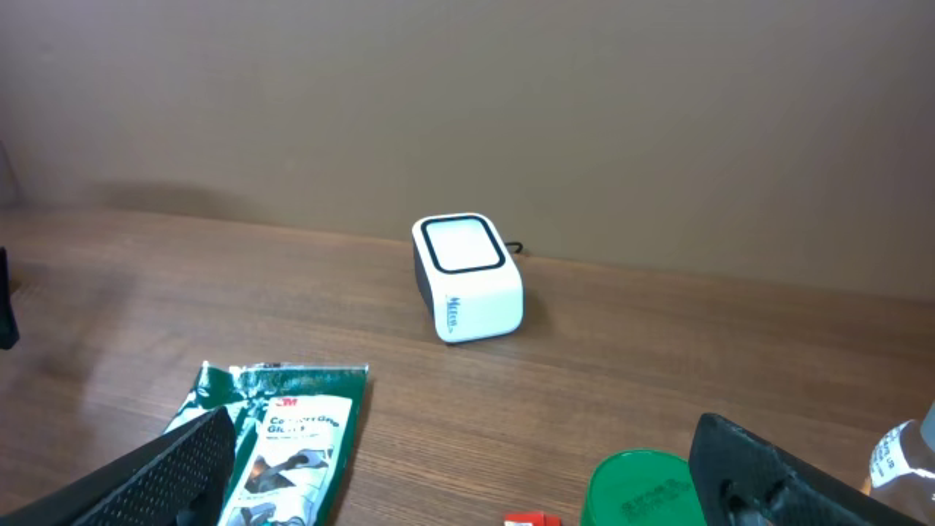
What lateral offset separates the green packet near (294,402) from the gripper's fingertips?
It comes to 12.8cm to the left.
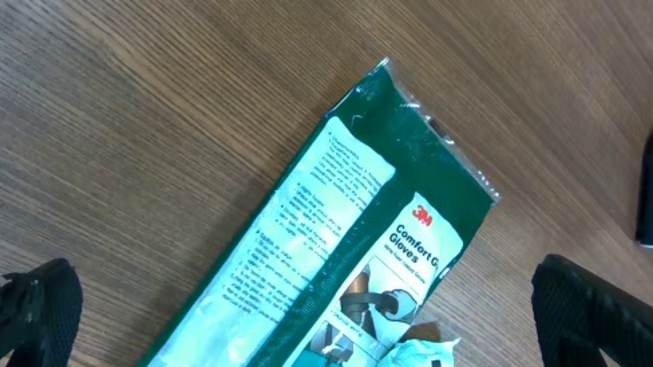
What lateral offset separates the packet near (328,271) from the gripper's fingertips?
It comes to 1.3cm to the right.
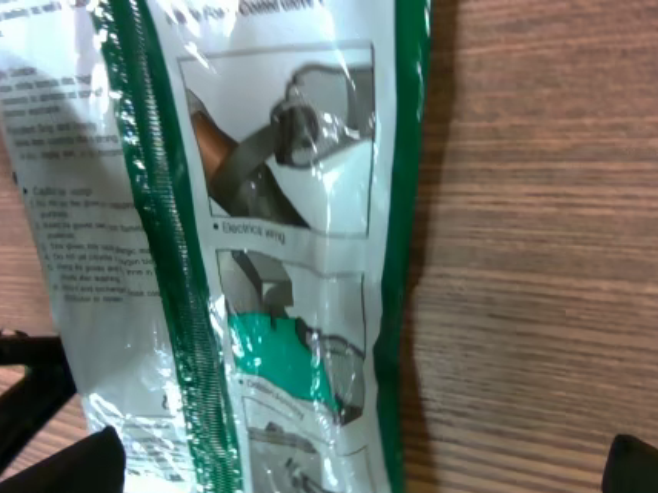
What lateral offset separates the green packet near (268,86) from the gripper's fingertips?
It comes to 1.9cm to the left.
